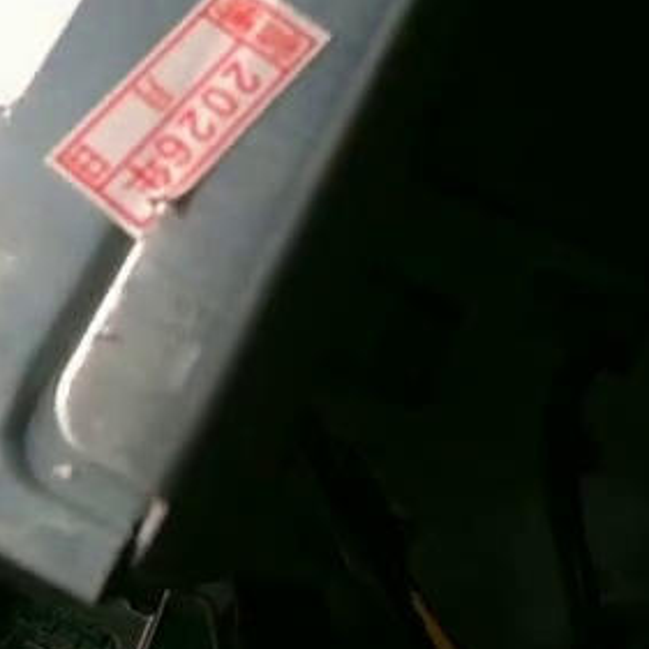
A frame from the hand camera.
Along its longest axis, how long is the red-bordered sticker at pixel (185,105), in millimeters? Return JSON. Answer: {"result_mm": 15}
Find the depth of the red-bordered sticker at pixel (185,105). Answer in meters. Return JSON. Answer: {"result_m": 0.047}
